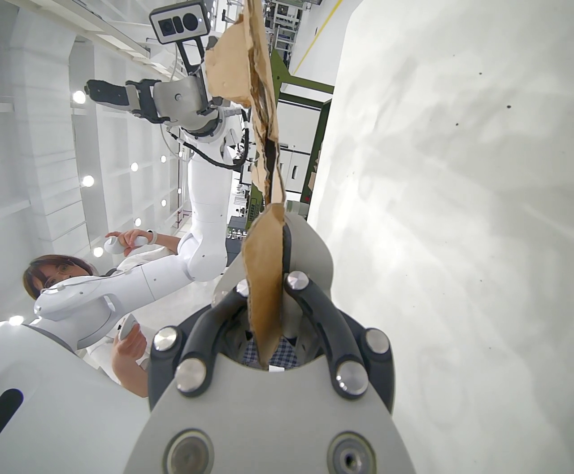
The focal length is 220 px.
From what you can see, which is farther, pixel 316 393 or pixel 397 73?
pixel 397 73

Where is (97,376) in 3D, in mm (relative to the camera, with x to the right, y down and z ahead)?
(-264, 213, 286)

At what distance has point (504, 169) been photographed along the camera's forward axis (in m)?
0.150

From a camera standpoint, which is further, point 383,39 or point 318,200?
point 318,200

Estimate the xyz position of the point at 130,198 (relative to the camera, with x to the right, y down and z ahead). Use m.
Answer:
(-3.742, -0.759, 5.218)

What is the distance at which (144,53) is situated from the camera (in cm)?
444.6

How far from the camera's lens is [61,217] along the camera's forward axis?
3642 mm

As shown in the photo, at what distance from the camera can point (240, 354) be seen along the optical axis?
7.9cm

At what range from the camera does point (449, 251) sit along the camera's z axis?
0.194 m

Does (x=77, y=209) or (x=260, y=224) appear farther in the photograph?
(x=77, y=209)

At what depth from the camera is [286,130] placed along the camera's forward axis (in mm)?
1554

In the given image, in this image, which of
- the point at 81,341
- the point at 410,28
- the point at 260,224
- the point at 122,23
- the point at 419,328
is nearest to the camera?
the point at 260,224

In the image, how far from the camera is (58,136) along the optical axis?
135.54 inches

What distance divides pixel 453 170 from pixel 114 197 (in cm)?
603.3

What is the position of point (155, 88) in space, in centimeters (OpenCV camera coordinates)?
(-14.2, -16.0, 23.4)

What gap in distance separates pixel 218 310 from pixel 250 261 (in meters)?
0.021

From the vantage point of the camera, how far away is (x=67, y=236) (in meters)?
3.782

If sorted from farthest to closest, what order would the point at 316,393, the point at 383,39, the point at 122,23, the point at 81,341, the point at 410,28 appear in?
1. the point at 122,23
2. the point at 81,341
3. the point at 383,39
4. the point at 410,28
5. the point at 316,393

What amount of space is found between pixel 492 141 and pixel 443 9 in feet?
0.595

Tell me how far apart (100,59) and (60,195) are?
9.125 feet

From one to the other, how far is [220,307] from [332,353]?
41 mm

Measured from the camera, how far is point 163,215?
21.383 feet

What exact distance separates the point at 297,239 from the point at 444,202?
0.188 metres
